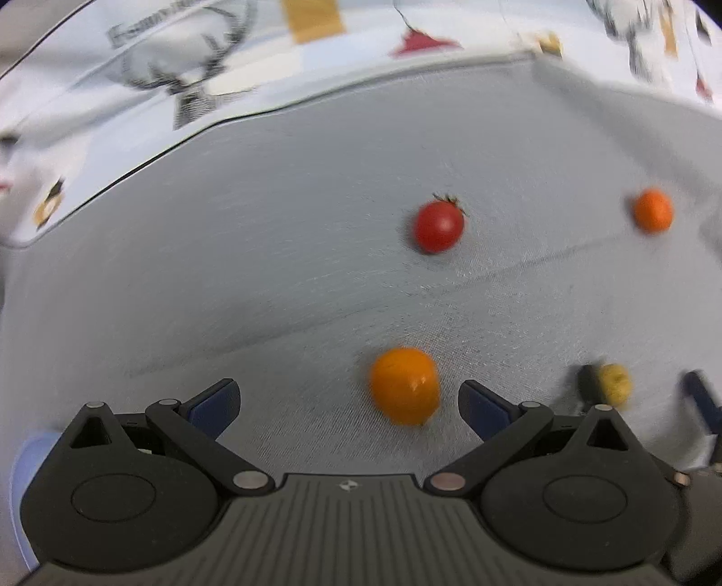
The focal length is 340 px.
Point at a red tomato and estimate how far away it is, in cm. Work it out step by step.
Pixel: (440, 220)
Edge pixels: (413, 234), (463, 218)
Apparent span = sqrt((463 - 413)^2 + (234 - 218)^2) = 52 px
True span ≈ 3.1 cm
Depth = focal length * true span / apparent span = 340 * 3.1 / 52 = 20.3 cm
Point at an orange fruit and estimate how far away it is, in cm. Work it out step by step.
Pixel: (404, 379)
Edge pixels: (404, 347), (404, 424)
Apparent span = 424 - 347 = 77 px
True span ≈ 3.8 cm
Depth = focal length * true span / apparent span = 340 * 3.8 / 77 = 16.8 cm
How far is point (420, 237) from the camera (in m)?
0.193
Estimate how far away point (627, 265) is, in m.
0.179
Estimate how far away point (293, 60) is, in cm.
27.9
